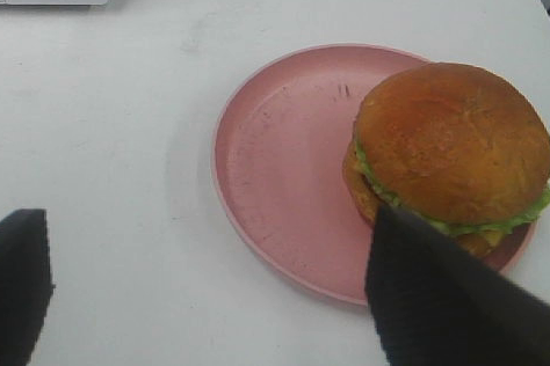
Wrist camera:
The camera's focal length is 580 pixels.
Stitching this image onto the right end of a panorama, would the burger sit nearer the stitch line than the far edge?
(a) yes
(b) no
b
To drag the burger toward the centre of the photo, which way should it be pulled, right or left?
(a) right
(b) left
b
